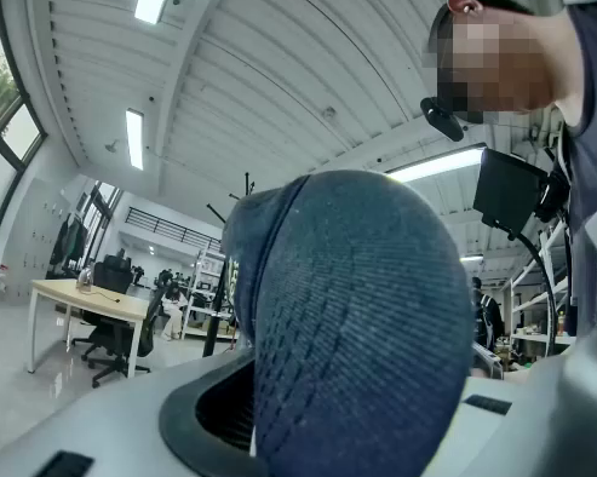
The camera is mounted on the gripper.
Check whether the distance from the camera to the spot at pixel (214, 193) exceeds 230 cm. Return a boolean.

true

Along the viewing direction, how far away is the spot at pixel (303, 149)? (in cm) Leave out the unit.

216

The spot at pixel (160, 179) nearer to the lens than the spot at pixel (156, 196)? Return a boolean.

true

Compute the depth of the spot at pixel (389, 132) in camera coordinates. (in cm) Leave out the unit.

169

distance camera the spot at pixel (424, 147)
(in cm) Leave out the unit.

173

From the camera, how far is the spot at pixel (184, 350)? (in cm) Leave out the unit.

232

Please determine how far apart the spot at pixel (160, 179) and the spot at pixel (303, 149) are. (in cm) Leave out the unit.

265

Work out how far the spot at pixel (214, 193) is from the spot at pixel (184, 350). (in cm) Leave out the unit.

290

